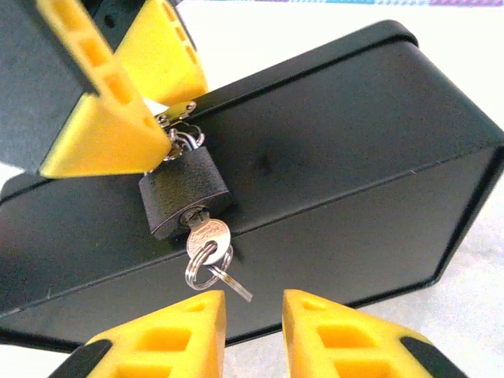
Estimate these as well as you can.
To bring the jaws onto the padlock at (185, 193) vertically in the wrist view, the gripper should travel 2 centimeters up.
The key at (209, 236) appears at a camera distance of 11 centimeters.
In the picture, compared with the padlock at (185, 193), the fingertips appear lower.
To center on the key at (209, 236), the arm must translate left.
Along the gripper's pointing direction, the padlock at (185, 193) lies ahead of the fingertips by 4 centimeters.
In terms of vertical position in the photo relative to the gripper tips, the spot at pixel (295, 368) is further down.
